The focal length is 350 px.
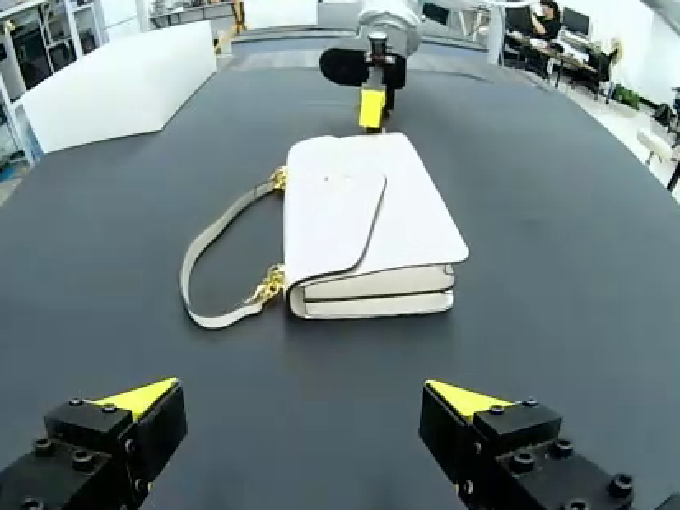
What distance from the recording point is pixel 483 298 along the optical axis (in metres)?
0.297

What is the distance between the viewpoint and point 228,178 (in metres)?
0.420

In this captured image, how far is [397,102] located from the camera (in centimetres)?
60.9

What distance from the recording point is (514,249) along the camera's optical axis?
0.343m

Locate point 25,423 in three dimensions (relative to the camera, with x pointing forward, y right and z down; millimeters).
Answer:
(177, -262, 144)

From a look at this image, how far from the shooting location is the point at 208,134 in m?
0.512

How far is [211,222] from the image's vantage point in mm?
358

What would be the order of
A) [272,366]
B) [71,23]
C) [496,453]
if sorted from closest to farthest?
[496,453] → [272,366] → [71,23]

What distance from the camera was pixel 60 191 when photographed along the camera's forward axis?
413mm

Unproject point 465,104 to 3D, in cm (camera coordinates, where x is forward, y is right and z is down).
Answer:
(63.4, 26.1, -30.6)

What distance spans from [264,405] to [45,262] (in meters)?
0.328

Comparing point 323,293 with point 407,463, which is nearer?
point 407,463

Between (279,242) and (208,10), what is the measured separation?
18.966ft

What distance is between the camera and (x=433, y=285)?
10.24 inches

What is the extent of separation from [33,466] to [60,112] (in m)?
0.698

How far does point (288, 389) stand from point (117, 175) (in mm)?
418

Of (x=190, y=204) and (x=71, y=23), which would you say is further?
(x=71, y=23)

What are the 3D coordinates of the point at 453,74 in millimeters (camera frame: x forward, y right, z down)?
(795, 308, -470)

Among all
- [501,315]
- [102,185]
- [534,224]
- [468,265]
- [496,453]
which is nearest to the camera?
[496,453]

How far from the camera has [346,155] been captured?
13.76 inches

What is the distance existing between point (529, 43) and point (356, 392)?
96.49 inches

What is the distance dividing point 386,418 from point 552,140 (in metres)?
0.606

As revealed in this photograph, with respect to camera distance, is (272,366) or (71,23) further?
(71,23)
